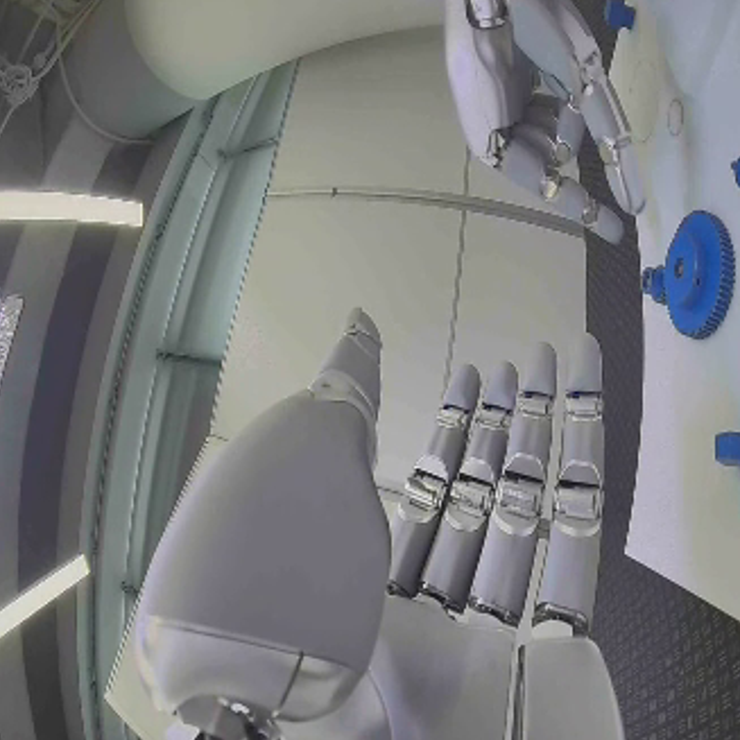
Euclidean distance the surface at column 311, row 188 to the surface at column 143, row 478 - 175 cm
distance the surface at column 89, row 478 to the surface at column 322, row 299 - 179 cm
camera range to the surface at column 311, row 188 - 130 cm
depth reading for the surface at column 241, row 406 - 121 cm
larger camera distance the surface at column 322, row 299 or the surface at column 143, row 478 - the surface at column 143, row 478
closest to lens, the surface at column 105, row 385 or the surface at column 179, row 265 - the surface at column 105, row 385
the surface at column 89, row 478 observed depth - 141 cm
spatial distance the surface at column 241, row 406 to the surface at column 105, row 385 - 122 cm
